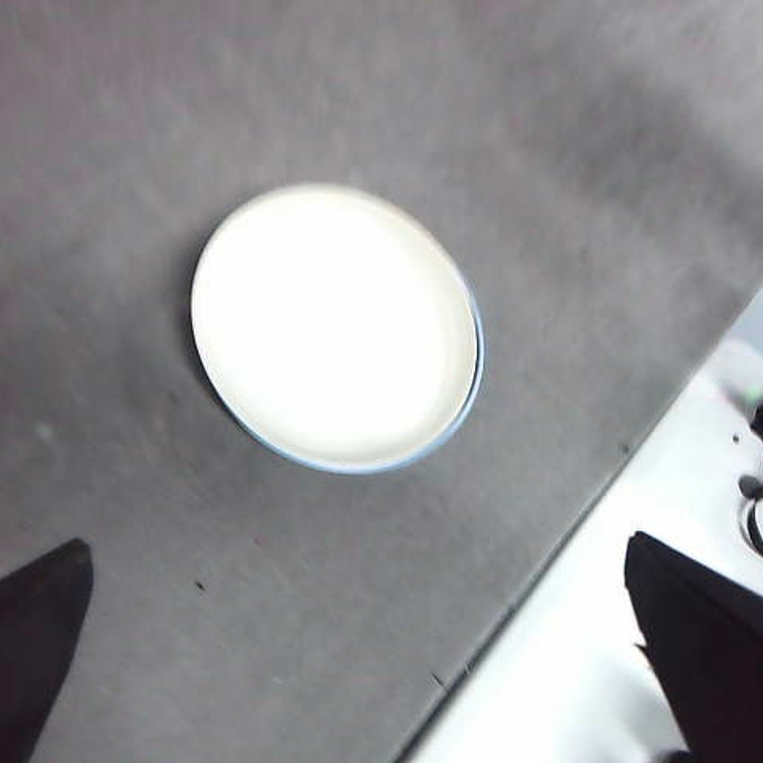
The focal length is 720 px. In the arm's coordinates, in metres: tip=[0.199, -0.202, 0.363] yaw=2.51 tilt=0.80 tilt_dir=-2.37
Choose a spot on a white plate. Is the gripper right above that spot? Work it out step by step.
White plate: pixel (333, 326)
Spot straight below the gripper: (265, 671)
Offset right in the image ≈ 0.033 m
Offset up in the image ≈ 0.227 m
Image right, in the arm's axes = (cos(yaw), sin(yaw)) = (cos(2.51), sin(2.51)) = (-0.807, 0.590)
Image up, in the arm's axes = (-sin(yaw), cos(yaw)) = (-0.590, -0.807)
Move = offset right · image right + offset up · image up = 0.033 · (-0.807, 0.590) + 0.227 · (-0.590, -0.807) = (-0.161, -0.164) m
Goal = tip + move = (0.199, -0.202) + (-0.161, -0.164) = (0.038, -0.366) m
Distance to move = √((-0.161)² + (-0.164)²) = 0.230 m
Lined up (within 0.02 m)? 0.230 ≥ 0.02, so no
